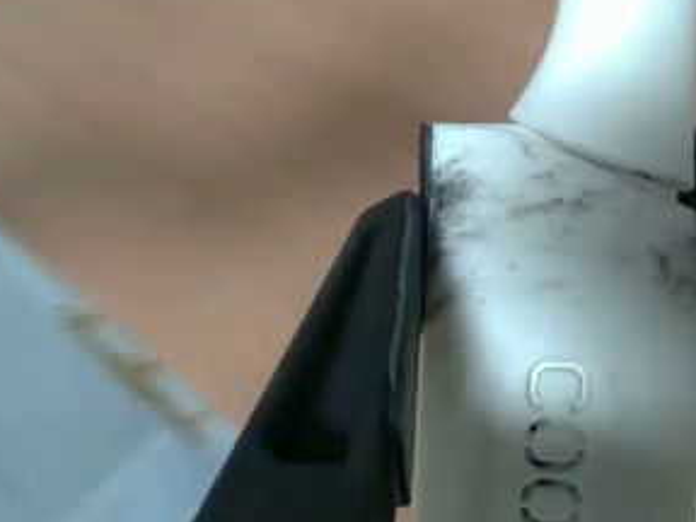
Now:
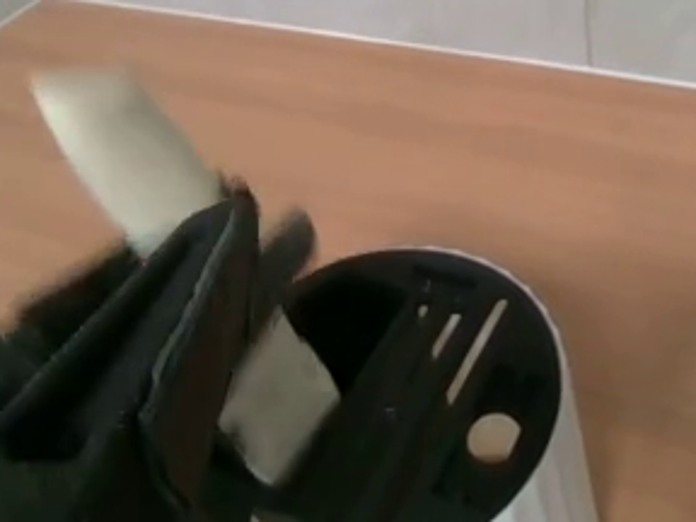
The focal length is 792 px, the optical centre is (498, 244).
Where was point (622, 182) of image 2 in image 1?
out of view
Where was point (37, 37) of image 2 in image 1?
out of view
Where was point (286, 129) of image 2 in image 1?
[495, 1]
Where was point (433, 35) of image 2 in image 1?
out of view
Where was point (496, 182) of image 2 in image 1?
out of view
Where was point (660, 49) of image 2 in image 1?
out of view
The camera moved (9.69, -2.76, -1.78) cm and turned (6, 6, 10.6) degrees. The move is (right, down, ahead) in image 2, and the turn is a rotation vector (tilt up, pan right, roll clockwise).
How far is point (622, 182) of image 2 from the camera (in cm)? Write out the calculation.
Same point in image 1: out of view, so can't triangulate
Depth by eye ≈ 68.1 cm
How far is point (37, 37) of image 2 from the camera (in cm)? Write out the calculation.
Same point in image 1: out of view, so can't triangulate
Depth by eye ≈ 102.3 cm
